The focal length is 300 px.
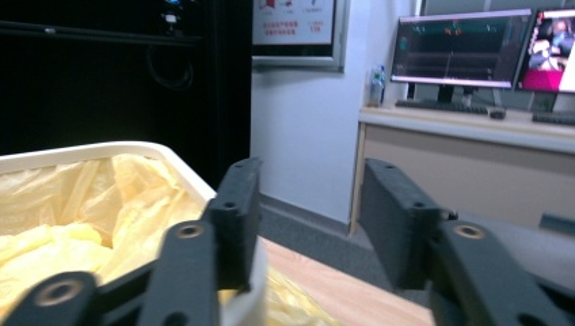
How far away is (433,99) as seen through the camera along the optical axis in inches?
71.78

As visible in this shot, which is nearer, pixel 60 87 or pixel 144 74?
pixel 60 87

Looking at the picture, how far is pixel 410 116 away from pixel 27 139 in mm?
1557

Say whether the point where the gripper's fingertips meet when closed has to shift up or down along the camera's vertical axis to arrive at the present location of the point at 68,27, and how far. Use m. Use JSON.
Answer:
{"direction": "up", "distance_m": 0.492}

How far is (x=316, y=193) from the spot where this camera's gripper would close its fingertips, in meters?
1.645

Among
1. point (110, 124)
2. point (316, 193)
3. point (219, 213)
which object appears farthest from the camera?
point (316, 193)

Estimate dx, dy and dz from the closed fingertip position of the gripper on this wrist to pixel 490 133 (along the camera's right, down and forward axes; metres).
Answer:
(0.797, -0.121, 1.046)

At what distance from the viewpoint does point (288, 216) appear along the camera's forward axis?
187.1 centimetres

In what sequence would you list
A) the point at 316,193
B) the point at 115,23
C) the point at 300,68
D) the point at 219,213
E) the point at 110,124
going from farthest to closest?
1. the point at 316,193
2. the point at 300,68
3. the point at 110,124
4. the point at 115,23
5. the point at 219,213

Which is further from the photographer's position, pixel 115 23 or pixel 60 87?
pixel 115 23

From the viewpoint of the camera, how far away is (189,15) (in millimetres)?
1423

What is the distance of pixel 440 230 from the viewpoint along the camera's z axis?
0.073 m

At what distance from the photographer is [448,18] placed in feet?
4.856

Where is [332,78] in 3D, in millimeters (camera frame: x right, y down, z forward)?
(233, -427, 1490)

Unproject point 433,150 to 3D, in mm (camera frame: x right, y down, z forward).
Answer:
(654, -56, 1312)

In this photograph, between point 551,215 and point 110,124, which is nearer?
point 551,215

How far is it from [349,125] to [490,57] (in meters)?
0.740

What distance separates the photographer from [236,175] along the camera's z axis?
93 mm

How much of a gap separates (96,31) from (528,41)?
5.959 feet

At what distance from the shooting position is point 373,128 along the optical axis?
4.771 feet

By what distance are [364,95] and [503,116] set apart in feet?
1.978

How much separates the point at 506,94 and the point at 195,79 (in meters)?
1.786

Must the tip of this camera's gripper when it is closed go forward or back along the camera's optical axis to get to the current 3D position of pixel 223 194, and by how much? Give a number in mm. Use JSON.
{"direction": "back", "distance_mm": 31}

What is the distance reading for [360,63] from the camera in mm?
1391

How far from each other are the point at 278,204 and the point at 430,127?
1027 mm

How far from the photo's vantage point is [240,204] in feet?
0.248

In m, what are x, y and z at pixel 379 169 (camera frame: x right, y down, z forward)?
(0.032, 0.002, 0.101)
